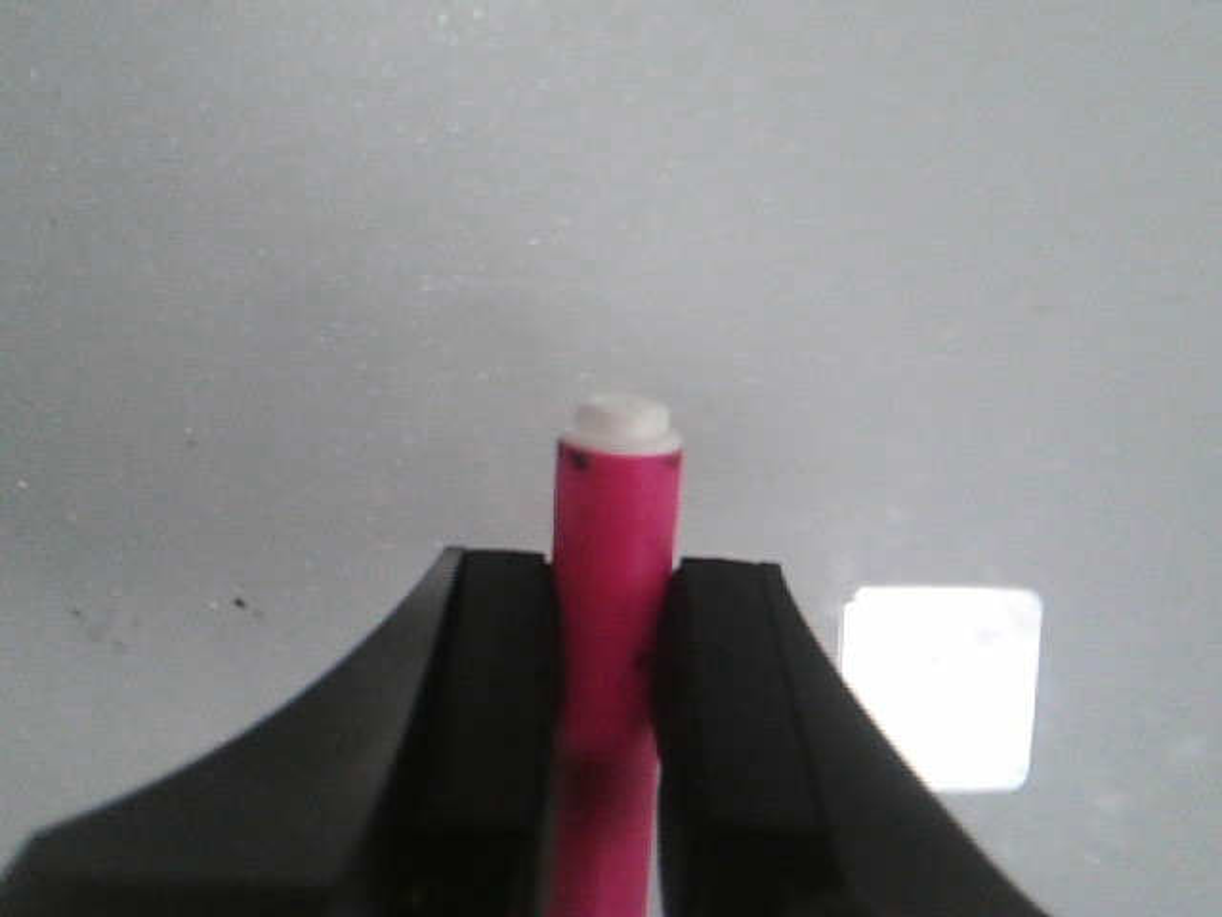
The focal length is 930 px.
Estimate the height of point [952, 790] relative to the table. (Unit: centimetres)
0.0
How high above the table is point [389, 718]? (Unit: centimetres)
6.9
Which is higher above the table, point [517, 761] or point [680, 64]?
point [517, 761]
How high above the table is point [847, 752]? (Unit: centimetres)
7.1
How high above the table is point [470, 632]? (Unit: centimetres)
5.1
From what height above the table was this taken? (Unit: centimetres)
14.6
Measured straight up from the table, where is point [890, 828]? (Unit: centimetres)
8.1
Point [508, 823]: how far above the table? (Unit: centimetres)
7.8
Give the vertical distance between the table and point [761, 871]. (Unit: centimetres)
8.0
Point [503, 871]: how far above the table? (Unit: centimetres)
7.8
